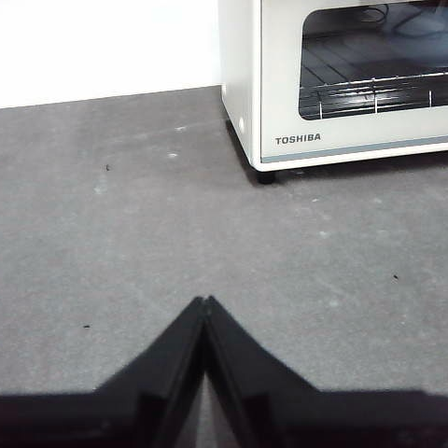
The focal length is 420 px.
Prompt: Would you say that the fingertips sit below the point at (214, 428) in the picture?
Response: no

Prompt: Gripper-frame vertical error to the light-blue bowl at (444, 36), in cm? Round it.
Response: 9 up

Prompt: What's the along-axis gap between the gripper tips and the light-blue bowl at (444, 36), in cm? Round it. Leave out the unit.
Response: 28

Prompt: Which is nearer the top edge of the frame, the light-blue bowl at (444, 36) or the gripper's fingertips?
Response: the light-blue bowl at (444, 36)

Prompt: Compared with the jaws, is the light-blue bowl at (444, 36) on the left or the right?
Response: right

